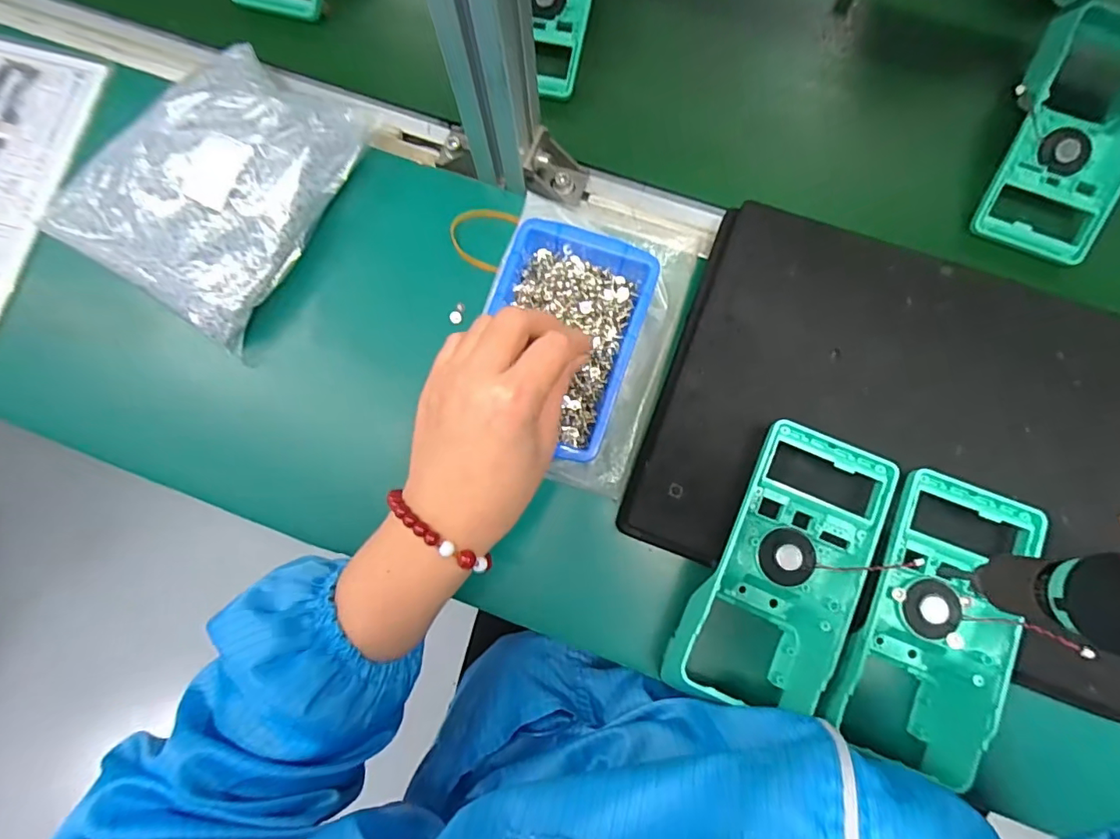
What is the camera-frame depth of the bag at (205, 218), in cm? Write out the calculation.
Edge pixels: (249, 44), (110, 270)
Physical span across the line of sight ≈ 20.1 cm
Apparent span = √((249 - 110)² + (270 - 44)²) = 265 px
Focal length ≈ 510 px
Distance from the camera = focal length × physical span / apparent span = 510 × 20.1 / 265 = 38.7 cm
